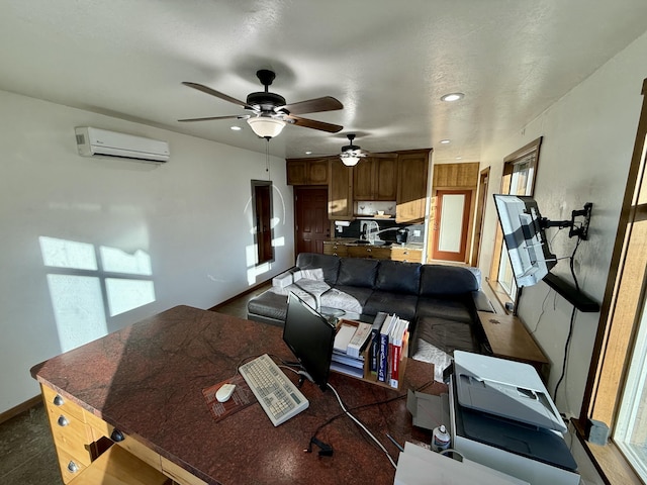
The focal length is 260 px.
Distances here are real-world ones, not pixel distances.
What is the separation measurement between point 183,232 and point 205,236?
0.36 meters

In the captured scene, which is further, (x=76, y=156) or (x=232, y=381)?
(x=76, y=156)

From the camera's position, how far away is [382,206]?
17.1 ft

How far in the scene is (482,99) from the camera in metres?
2.12

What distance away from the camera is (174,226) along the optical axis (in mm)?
3336

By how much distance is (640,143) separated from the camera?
1113 millimetres

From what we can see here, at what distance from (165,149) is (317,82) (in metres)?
2.11

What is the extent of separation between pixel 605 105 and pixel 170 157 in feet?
12.6

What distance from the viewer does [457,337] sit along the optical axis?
242 cm

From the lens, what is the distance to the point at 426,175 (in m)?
4.52

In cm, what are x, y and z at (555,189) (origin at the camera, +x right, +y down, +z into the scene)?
(169, -39, 192)

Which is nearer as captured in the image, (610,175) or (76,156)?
(610,175)

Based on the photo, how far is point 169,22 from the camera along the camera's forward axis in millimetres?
1176

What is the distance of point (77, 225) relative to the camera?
7.82 feet

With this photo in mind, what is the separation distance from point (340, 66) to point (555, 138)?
5.76 feet

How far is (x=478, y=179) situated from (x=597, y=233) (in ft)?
15.6

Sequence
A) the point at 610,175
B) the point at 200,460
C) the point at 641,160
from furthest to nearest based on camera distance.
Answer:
the point at 610,175 > the point at 641,160 > the point at 200,460

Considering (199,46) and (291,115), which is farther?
(291,115)

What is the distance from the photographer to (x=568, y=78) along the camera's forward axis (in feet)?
5.53

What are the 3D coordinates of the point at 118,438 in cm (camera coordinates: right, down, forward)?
(-88, 84, 113)

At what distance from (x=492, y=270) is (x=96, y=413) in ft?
13.6

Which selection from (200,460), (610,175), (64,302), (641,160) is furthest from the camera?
(64,302)

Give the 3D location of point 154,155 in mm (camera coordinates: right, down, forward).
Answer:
(-1842, -951, 2865)
